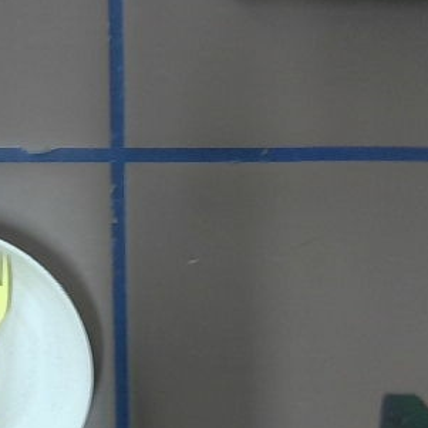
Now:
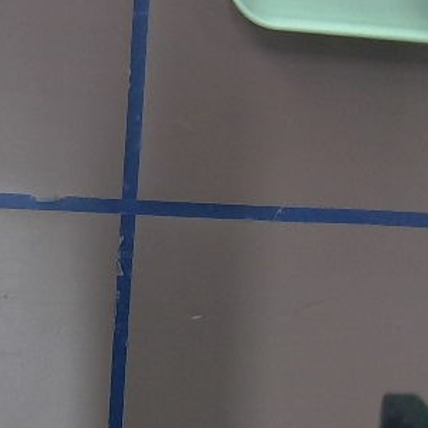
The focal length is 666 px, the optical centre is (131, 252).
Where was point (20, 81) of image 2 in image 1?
[8, 39]
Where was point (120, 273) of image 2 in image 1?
[114, 221]
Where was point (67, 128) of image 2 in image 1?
[54, 82]
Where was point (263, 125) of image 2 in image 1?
[242, 68]
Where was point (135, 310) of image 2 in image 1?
[130, 257]
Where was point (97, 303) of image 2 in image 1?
[93, 251]
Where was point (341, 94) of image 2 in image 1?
[316, 34]
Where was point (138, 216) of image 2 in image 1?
[128, 164]
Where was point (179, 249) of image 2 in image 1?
[169, 194]
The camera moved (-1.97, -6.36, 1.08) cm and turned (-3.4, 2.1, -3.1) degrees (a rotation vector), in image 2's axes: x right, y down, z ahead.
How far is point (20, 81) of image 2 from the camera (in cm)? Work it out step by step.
In image 1: (8, 39)
Lens distortion: small
Corrected for the turn = (8, 39) rotated by (3.4, -2.1, 3.1) degrees = (-7, -14)
Shift in y = -14 - 81 = -95 px
Pixels from centre = -14 - 252 = -266 px
Depth = (focal length × move down - pixels from centre × move ahead) / shift = (666 × (-6.36) - (-266) × 1.08) / (-95) = (-4235.76 - (-287.28)) / (-95) = -3948.48 / (-95) = 41.6 cm
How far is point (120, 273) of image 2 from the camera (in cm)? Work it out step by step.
In image 1: (114, 221)
Lens distortion: small
Corrected for the turn = (114, 221) rotated by (3.4, -2.1, 3.1) degrees = (92, 180)
Shift in y = 180 - 273 = -93 px
Pixels from centre = 180 - 252 = -72 px
Depth = (focal length × move down - pixels from centre × move ahead) / shift = (666 × (-6.36) - (-72) × 1.08) / (-93) = (-4235.76 - (-77.76)) / (-93) = -4158 / (-93) = 44.7 cm
